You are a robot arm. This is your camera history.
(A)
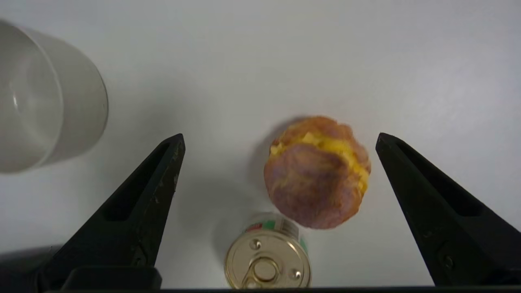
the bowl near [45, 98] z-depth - 9.8 inches
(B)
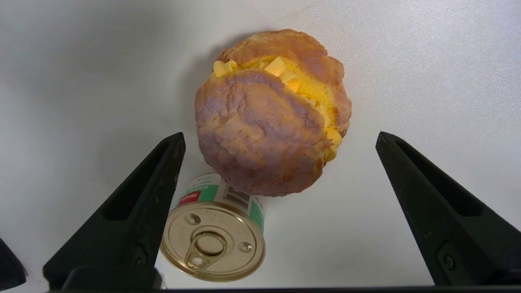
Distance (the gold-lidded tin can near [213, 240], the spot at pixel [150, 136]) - 3.1 inches
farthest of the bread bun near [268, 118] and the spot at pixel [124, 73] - The spot at pixel [124, 73]
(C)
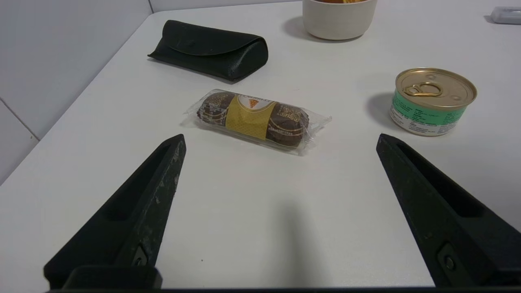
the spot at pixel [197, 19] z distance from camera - 20.2 inches
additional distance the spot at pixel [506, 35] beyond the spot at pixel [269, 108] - 5.2 inches
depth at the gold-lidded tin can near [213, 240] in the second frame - 6.3 inches
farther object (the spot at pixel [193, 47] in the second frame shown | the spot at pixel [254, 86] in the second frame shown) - The spot at pixel [193, 47] in the second frame shown
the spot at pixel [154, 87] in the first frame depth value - 9.2 inches
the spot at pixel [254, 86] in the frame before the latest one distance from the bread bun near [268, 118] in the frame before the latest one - 0.5 inches
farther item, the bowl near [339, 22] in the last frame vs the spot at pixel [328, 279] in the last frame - The bowl near [339, 22] in the last frame
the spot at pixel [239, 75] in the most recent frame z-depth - 13.0 inches
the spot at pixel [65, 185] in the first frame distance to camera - 10.4 inches
